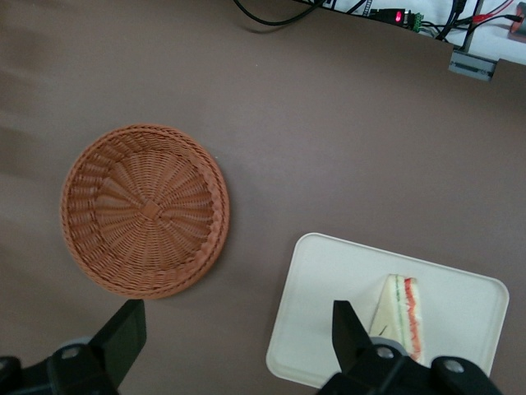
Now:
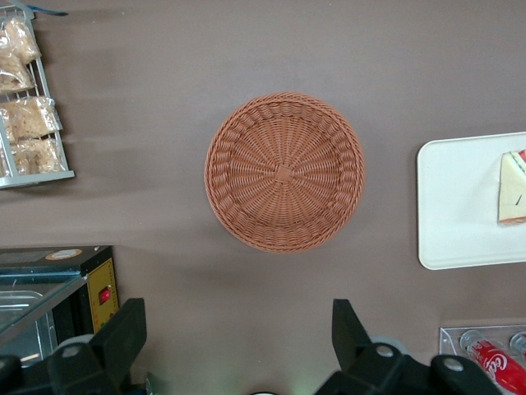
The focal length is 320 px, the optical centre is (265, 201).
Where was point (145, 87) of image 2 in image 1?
[56, 79]
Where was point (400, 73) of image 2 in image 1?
[305, 153]
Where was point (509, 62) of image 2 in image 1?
[417, 182]
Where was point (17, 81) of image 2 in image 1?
out of view
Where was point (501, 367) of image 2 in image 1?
out of view
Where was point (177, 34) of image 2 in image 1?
[105, 43]
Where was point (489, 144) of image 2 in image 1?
[377, 258]
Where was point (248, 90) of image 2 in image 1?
[151, 117]
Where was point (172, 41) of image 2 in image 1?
[98, 47]
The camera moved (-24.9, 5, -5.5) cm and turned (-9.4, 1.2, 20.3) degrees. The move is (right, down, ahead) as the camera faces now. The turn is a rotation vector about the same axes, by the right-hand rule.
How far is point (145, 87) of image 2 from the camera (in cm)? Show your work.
Match in image 1: (56, 79)
Lens distortion: small
With the camera's turn undone = (56, 79) rotated by (9.4, -1.2, -20.3) degrees = (-8, 104)
Shift in x = -8 - 145 = -153 px
Pixels from centre = -8 - 265 = -273 px
Depth = (focal length × move right - pixels from centre × move ahead) / shift = (320 × (-24.9) - (-273) × (-5.5)) / (-153) = (-7968 - 1501.5) / (-153) = -9469.5 / (-153) = 61.9 cm
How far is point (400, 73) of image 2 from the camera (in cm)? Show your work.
Match in image 1: (305, 153)
Lens distortion: small
With the camera's turn undone = (305, 153) rotated by (9.4, -1.2, -20.3) degrees = (271, 88)
Shift in x = 271 - 400 = -129 px
Pixels from centre = 271 - 265 = 6 px
Depth = (focal length × move right - pixels from centre × move ahead) / shift = (320 × (-24.9) - 6 × (-5.5)) / (-129) = (-7968 - (-33)) / (-129) = -7935 / (-129) = 61.5 cm
